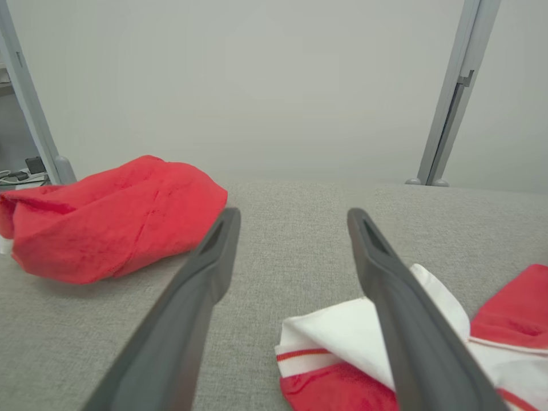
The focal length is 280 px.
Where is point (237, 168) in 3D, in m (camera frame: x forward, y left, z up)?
(0.732, 0.092, 0.096)

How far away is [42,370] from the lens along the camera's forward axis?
7.46 inches

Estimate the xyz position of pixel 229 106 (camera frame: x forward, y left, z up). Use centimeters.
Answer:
(65.2, 10.1, 22.8)

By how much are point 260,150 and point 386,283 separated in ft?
2.126

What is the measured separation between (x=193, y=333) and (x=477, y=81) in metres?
0.713

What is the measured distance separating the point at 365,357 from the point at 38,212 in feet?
0.826

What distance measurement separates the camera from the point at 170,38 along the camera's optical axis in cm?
59.4

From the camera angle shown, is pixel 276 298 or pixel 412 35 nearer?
pixel 276 298

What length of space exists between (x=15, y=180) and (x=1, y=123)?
3.363 feet

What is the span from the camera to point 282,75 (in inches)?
23.49

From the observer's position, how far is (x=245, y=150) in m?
0.703

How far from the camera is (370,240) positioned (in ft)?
0.281

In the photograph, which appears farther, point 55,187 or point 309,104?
point 309,104

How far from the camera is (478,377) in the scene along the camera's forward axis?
0.162ft

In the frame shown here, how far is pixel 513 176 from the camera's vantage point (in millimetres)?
629

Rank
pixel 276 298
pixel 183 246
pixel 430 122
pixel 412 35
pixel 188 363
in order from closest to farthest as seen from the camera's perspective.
1. pixel 188 363
2. pixel 276 298
3. pixel 183 246
4. pixel 412 35
5. pixel 430 122

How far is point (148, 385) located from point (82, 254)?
0.196 metres

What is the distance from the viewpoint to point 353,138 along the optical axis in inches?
25.39

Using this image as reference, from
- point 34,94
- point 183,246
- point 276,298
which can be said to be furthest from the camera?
point 34,94

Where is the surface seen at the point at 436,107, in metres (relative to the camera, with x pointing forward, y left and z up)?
(0.579, -0.359, 0.218)

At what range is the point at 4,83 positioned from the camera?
2485mm

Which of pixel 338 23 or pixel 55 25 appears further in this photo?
pixel 55 25

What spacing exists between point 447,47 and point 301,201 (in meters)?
0.475
